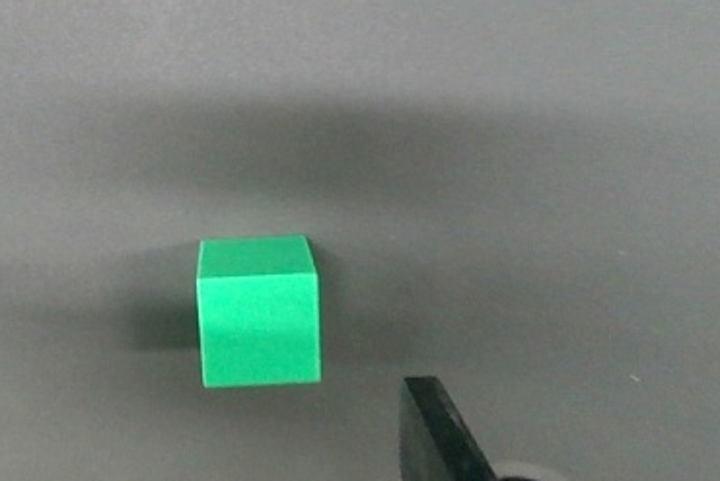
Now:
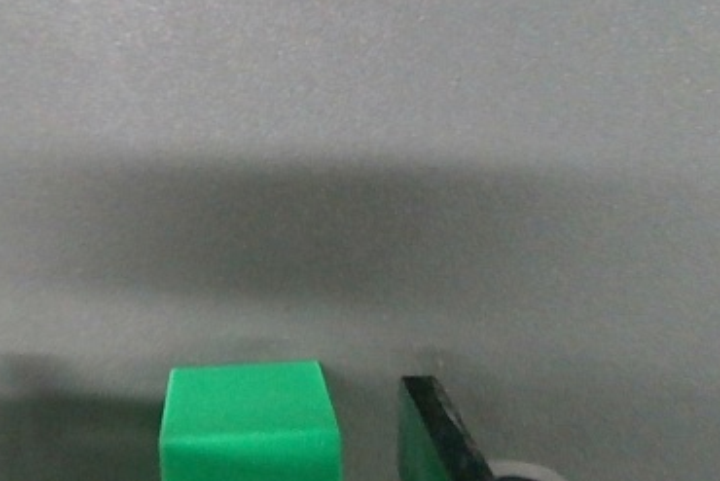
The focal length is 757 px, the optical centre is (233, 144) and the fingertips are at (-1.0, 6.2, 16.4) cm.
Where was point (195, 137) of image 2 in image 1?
[217, 76]
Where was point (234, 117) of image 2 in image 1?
[246, 62]
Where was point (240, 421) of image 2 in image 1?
[250, 268]
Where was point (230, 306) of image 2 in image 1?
[243, 197]
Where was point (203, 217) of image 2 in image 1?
[223, 135]
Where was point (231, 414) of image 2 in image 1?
[244, 264]
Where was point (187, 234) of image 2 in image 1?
[210, 148]
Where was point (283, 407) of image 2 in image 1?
[280, 260]
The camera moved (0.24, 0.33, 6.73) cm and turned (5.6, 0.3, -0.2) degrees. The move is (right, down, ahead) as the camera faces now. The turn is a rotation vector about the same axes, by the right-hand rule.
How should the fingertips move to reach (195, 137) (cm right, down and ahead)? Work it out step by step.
Match in image 1: (217, 76)
Lens distortion: small
With the camera's turn undone = (217, 76) rotated by (-5.6, -0.3, 0.2) degrees = (213, 150)
Parallax in x = 213 - 195 = 18 px
Pixels from centre = 213 - 233 = -20 px
Depth = (focal length × move right - pixels from centre × move ahead) / parallax = (757 × 0.24 - (-20) × 6.73) / 18 = (181.68 - (-134.6)) / 18 = 316.28 / 18 = 17.6 cm
Right of the camera = (x - centre x) × depth / focal length = (195 - 233) × 17.6 / 757 = -0.9 cm
Down from the camera = (y - centre y) × depth / focal length = (137 - 144) × 17.6 / 757 = -0.2 cm
Offset = (right, down, depth) - fingertips = (-0.9, -0.2, 17.6) - (-1.0, 6.2, 16.4) = (0.1, -6.4, 1.2) cm
Between the fingers? no
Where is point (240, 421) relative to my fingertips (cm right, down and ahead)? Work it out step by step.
Match in image 1: (250, 268)
Lens distortion: small
With the camera's turn undone = (250, 268) rotated by (-5.6, -0.3, 0.2) degrees = (246, 345)
Parallax in y = 345 - 421 = -76 px
Pixels from centre = 345 - 144 = 201 px
Depth = (focal length × move down - pixels from centre × move ahead) / parallax = (757 × 0.33 - 201 × 6.73) / (-76) = (249.81 - 1352.73) / (-76) = -1102.92 / (-76) = 14.5 cm
Right of the camera = (x - centre x) × depth / focal length = (240 - 233) × 14.5 / 757 = 0.1 cm
Down from the camera = (y - centre y) × depth / focal length = (421 - 144) × 14.5 / 757 = 5.3 cm
Offset = (right, down, depth) - fingertips = (0.1, 5.3, 14.5) - (-1.0, 6.2, 16.4) = (1.1, -0.9, -1.9) cm
Between the fingers? maybe
